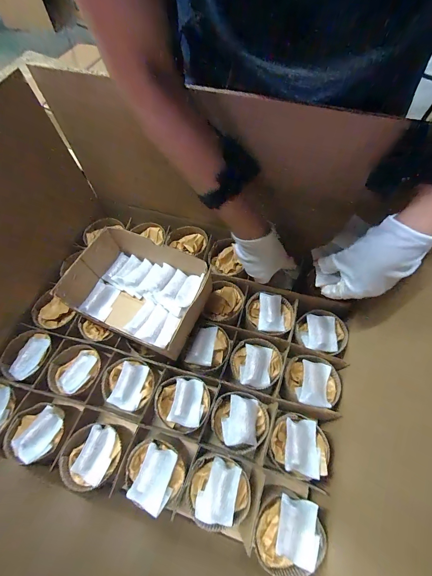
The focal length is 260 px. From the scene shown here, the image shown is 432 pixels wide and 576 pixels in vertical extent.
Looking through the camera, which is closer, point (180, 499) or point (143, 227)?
point (180, 499)

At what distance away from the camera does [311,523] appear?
0.338 m

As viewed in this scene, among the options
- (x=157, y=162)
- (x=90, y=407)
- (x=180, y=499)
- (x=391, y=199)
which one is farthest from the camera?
(x=157, y=162)

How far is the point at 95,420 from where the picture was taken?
1.544ft

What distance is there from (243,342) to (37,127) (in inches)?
19.44

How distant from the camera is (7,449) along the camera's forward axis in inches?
15.85

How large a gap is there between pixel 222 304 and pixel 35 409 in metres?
0.360

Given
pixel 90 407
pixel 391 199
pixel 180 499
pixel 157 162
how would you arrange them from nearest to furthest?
pixel 391 199
pixel 180 499
pixel 90 407
pixel 157 162

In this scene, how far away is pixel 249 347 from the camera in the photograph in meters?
0.446

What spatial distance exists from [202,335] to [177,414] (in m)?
0.129

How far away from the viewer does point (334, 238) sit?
37.5 centimetres

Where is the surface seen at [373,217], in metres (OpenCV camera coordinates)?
(0.202, -0.091, 0.332)

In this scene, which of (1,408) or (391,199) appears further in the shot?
(1,408)

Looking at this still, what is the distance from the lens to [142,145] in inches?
20.49

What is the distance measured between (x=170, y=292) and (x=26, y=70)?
0.376m

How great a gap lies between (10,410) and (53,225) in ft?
1.119

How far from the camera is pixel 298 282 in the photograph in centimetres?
49.1

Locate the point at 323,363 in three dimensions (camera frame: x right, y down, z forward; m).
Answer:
(0.183, 0.129, 0.443)

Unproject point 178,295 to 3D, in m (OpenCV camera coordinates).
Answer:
(-0.063, 0.012, 0.435)

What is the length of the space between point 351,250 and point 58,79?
19.55 inches

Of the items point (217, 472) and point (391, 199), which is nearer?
point (391, 199)

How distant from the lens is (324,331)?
45.6cm

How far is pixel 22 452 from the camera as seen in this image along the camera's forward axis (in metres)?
0.391
